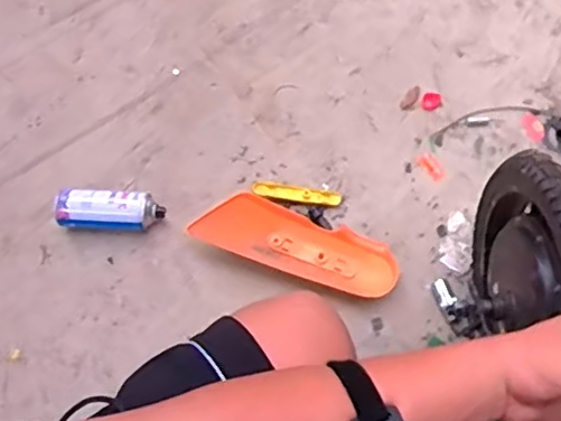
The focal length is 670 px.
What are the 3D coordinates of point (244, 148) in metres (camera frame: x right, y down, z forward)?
(-0.066, -0.115, 1.229)

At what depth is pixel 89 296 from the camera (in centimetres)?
113.7

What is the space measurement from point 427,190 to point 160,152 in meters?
0.491

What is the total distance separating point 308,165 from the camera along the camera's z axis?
122.4 centimetres

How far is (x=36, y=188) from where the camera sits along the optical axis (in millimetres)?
1213

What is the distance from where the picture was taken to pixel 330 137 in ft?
4.071

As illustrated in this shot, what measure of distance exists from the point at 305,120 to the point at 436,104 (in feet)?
0.816

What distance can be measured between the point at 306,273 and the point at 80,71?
1.981 ft

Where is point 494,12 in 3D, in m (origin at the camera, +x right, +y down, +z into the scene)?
(0.427, -0.395, 1.346)

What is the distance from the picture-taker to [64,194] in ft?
3.758

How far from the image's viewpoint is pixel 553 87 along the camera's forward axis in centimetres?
127.8

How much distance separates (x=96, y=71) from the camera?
1.301 metres

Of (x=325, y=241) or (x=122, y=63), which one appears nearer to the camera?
(x=325, y=241)

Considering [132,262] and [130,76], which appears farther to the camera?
[130,76]

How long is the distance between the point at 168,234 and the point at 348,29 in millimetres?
544

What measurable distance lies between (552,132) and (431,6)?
0.352 meters

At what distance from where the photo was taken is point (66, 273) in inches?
45.27

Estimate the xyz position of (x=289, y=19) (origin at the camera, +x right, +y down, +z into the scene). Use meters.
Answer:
(0.018, -0.383, 1.340)

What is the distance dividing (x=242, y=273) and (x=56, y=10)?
68.3 centimetres

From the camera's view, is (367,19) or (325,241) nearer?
(325,241)

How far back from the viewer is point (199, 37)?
1322 mm
